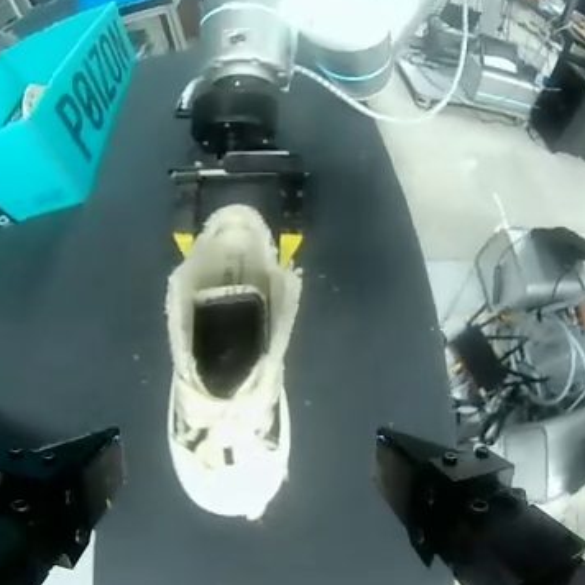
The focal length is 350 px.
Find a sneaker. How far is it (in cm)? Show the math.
Location: (230, 294)
Endpoints: (172, 357), (281, 364)
Span in pixels = √((281 − 172)² + (364 − 357)²) = 109 px
Physical span ≈ 7.1 cm
Depth = focal length × physical span / span in pixels = 350 × 7.1 / 109 = 22.8 cm
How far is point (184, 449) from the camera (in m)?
0.240
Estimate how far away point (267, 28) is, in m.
0.253
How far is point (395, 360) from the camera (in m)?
0.294
